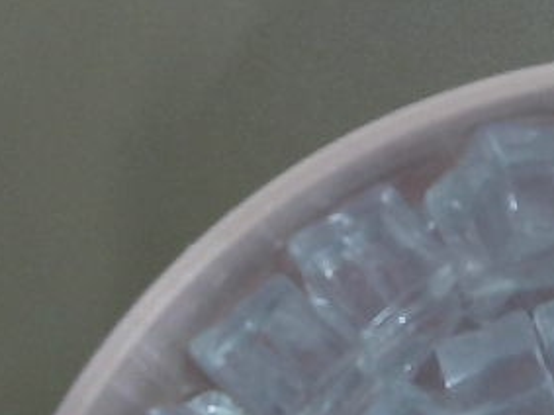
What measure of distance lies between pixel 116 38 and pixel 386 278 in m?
0.103

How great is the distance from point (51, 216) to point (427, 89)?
9.8 centimetres

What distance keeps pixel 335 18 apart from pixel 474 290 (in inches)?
3.44

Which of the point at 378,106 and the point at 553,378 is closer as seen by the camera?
the point at 553,378

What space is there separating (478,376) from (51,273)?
11.2 centimetres

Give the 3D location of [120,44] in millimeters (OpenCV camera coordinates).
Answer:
(-39, -41, 229)

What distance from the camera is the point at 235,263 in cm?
16.5

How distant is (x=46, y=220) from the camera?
23.0 centimetres

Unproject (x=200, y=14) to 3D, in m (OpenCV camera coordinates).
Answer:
(-0.019, -0.048, 0.227)

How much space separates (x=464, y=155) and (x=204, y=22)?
0.304ft

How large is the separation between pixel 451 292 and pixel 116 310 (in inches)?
3.69

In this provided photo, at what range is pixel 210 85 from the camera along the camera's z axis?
8.92 inches

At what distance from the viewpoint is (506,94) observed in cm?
15.0

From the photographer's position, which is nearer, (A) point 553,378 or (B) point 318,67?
(A) point 553,378

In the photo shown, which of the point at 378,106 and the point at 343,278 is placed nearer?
the point at 343,278

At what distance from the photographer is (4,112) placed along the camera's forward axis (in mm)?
232

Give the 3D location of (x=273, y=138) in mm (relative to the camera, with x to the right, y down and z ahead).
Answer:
(-1, -17, 224)

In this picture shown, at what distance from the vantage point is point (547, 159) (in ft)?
0.515

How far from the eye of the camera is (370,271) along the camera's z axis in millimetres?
167

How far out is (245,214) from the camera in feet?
0.541

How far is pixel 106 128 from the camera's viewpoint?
22.9 cm
